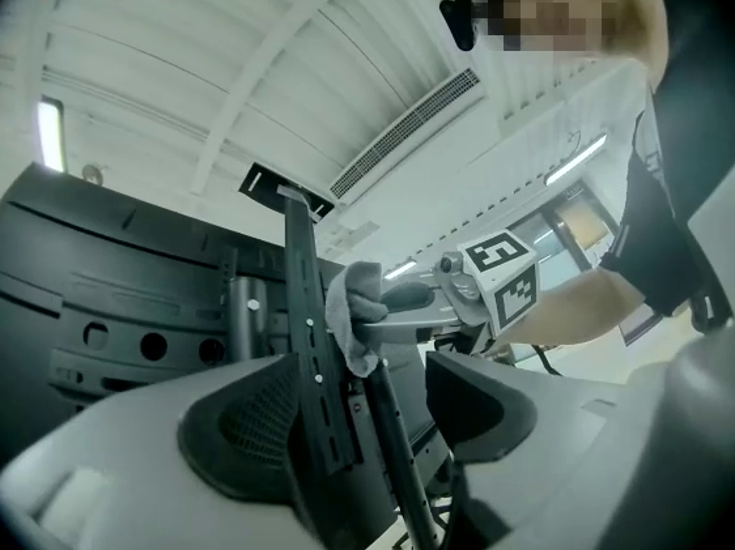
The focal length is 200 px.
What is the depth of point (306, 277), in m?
0.360
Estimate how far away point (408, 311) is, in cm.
19.4
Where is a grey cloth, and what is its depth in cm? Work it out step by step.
Pixel: (353, 299)
Endpoints: (326, 319), (382, 319)
Size in the image = 382 - 326 = 56 px
Real size ≈ 5.3 cm
Depth = focal length · real size / size in the image = 200 · 5.3 / 56 = 18.9 cm
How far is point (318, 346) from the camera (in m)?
0.301
